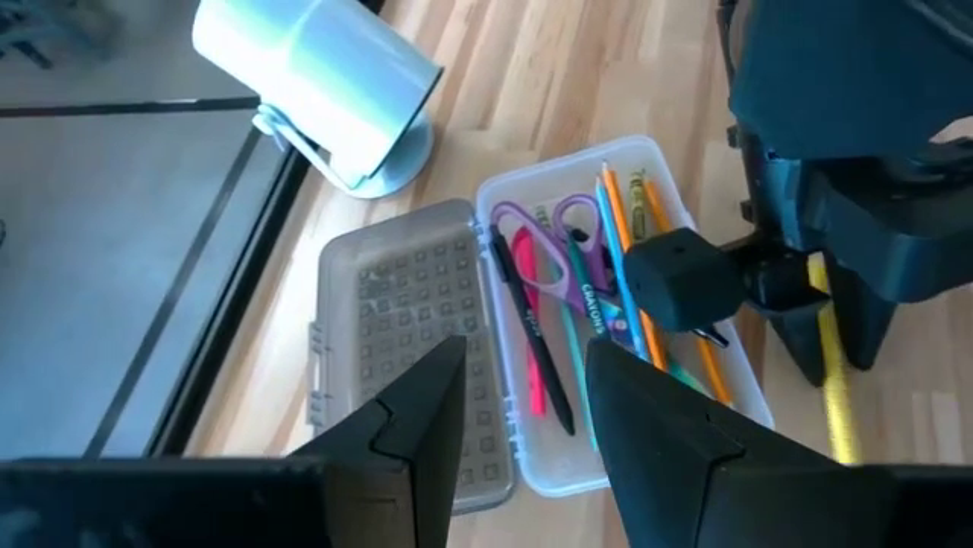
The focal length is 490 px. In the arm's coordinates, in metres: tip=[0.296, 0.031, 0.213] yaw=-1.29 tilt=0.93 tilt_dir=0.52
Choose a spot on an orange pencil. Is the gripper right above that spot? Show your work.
Orange pencil: at (616, 212)
Where the gripper would land: (622, 493)
Gap right in the image ≈ 0.022 m
Gap up in the image ≈ 0.165 m
Image right, in the arm's axes = (cos(yaw), sin(yaw)) = (cos(-1.29), sin(-1.29)) = (0.277, -0.961)
Image up, in the arm's axes = (-sin(yaw), cos(yaw)) = (0.961, 0.277)
Move = gap right × image right + gap up × image up = 0.022 × (0.277, -0.961) + 0.165 × (0.961, 0.277) = (0.165, 0.025) m
Target = tip + move = (0.296, 0.031) + (0.165, 0.025) = (0.461, 0.056) m
Length of the move = √(0.165² + 0.025²) = 0.167 m
Lined up (within 0.02 m)? 0.167 ≥ 0.02, so no
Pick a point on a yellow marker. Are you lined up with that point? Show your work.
Yellow marker: at (846, 448)
Where the gripper would land: (622, 493)
Gap right in the image ≈ 0.116 m
Gap up in the image ≈ 0.016 m
Image right, in the arm's axes = (cos(yaw), sin(yaw)) = (cos(-1.29), sin(-1.29)) = (0.277, -0.961)
Image up, in the arm's axes = (-sin(yaw), cos(yaw)) = (0.961, 0.277)
Move = gap right × image right + gap up × image up = 0.116 × (0.277, -0.961) + 0.016 × (0.961, 0.277) = (0.048, -0.107) m
Target = tip + move = (0.296, 0.031) + (0.048, -0.107) = (0.344, -0.076) m
Length of the move = √(0.048² + (-0.107)²) = 0.117 m
Lined up (within 0.02 m)? 0.117 ≥ 0.02, so no
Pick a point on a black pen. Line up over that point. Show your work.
Black pen: at (497, 242)
Where the gripper would land: (622, 493)
Gap right in the image ≈ -0.064 m
Gap up in the image ≈ 0.168 m
Image right, in the arm's axes = (cos(yaw), sin(yaw)) = (cos(-1.29), sin(-1.29)) = (0.277, -0.961)
Image up, in the arm's axes = (-sin(yaw), cos(yaw)) = (0.961, 0.277)
Move = gap right × image right + gap up × image up = -0.064 × (0.277, -0.961) + 0.168 × (0.961, 0.277) = (0.144, 0.108) m
Target = tip + move = (0.296, 0.031) + (0.144, 0.108) = (0.440, 0.139) m
Length of the move = √(0.144² + 0.108²) = 0.180 m
Already lined up (within 0.02 m)? 0.180 ≥ 0.02, so no
